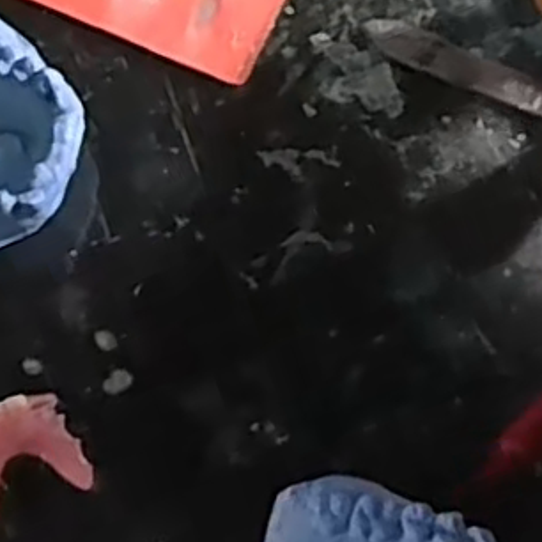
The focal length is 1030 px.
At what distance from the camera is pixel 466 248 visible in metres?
0.291

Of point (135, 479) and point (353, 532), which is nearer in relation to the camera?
point (353, 532)

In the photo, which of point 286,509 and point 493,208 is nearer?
point 286,509

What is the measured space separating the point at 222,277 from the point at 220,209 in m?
0.019

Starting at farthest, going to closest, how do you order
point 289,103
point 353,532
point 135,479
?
point 289,103, point 135,479, point 353,532

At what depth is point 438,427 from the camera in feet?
0.902

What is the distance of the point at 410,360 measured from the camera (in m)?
0.281

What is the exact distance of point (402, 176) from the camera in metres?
0.293

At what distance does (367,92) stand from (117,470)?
127 mm

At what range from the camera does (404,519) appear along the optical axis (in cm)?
24.3

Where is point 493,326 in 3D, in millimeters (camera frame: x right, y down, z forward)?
(61, 15, 286)

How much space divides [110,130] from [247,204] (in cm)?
4.5

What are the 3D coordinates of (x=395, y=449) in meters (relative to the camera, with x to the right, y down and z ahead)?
(0.033, 0.047, 0.272)

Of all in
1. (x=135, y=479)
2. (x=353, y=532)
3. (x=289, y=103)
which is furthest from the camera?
(x=289, y=103)

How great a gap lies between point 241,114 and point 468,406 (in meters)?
0.102

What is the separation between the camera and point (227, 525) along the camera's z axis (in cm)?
26.4

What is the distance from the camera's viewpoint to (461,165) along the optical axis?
0.969 ft

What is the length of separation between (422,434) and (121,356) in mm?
83

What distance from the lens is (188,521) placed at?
26.5cm

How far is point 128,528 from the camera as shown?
10.39 inches

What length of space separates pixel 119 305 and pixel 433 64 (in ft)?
0.370

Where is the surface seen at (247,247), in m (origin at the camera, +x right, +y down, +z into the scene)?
(-0.007, -0.007, 0.284)

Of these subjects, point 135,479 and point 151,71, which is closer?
point 135,479
